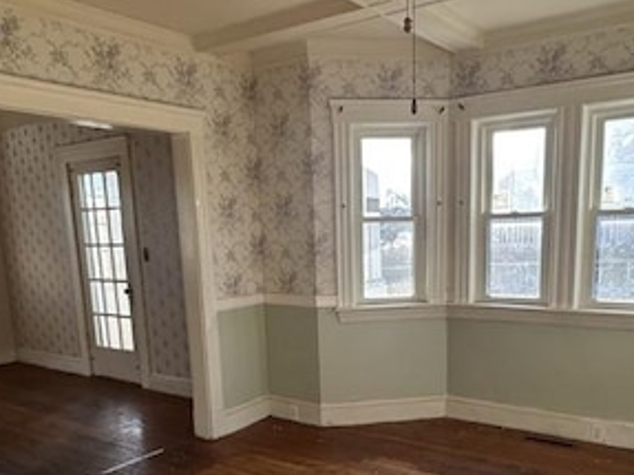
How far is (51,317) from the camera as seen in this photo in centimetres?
635

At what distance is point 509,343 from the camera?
3.84 metres

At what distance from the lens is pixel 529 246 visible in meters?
3.83

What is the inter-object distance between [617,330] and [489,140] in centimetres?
152

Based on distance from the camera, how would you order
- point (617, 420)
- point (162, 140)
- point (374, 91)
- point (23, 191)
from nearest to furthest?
point (617, 420) < point (374, 91) < point (162, 140) < point (23, 191)

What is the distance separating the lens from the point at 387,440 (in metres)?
3.72

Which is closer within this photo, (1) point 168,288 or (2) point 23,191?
(1) point 168,288

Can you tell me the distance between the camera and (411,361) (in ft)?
13.5

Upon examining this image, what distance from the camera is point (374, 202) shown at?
4.12 metres

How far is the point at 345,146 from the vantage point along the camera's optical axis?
4024 millimetres

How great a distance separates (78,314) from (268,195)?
116 inches

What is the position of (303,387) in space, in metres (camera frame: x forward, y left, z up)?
(4.17, 0.09, -1.14)

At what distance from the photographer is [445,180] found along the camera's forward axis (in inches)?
159

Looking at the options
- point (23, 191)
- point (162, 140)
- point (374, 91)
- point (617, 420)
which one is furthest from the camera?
point (23, 191)

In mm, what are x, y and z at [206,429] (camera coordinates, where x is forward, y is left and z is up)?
(3954, 771, -1375)

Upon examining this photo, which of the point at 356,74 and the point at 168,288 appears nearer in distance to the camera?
the point at 356,74

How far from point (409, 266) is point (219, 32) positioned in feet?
6.33

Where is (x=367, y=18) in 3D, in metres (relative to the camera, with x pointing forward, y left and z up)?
(3.46, -0.31, 1.18)

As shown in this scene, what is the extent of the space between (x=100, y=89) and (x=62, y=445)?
7.85ft

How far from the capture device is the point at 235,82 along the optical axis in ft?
13.9

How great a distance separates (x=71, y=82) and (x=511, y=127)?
2.65 metres

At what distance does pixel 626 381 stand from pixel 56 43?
3774 mm

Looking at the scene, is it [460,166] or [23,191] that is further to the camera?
[23,191]
